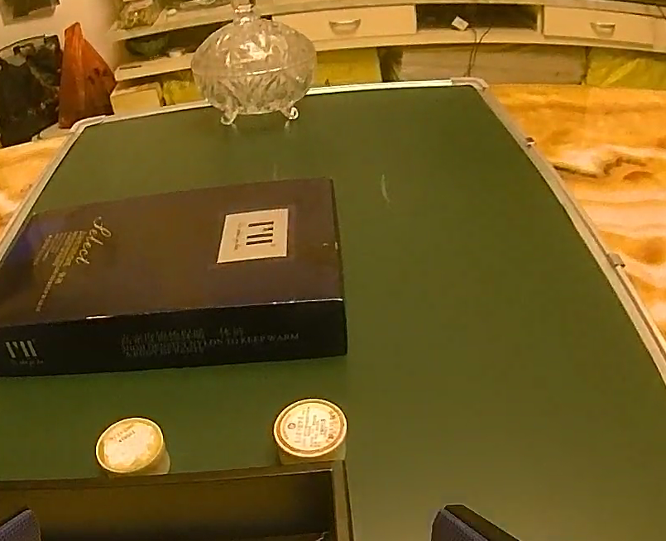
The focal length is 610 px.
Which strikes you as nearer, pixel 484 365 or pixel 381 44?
pixel 484 365

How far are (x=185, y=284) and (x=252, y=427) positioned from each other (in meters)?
0.106

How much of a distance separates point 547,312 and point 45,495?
0.350 meters

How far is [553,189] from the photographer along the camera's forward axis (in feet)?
1.861

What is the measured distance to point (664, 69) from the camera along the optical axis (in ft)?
6.524

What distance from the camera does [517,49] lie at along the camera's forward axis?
197.2 centimetres

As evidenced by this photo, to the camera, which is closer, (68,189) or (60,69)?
(68,189)

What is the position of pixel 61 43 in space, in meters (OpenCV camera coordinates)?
(-0.934, -0.854, 1.974)

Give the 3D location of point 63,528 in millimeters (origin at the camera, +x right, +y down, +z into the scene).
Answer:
(-140, 134, 281)

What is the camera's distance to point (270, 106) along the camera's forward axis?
70.7 centimetres

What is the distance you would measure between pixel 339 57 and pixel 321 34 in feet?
0.344

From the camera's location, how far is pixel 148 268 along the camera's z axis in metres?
0.419

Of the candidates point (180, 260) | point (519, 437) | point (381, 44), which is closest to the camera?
point (519, 437)

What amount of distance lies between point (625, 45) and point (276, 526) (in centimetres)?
216.2

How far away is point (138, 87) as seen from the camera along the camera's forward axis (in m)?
1.937

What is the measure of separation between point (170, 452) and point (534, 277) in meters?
0.298

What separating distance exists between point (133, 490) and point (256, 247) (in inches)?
8.11

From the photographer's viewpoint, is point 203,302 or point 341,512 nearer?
point 341,512

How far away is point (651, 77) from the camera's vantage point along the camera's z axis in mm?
2012

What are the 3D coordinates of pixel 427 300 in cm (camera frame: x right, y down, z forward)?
(6.9, 2.1, 44.7)

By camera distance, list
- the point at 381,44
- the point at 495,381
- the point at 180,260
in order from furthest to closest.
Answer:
the point at 381,44 → the point at 180,260 → the point at 495,381

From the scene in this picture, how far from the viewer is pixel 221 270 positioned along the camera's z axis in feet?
1.348

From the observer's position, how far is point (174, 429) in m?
0.361
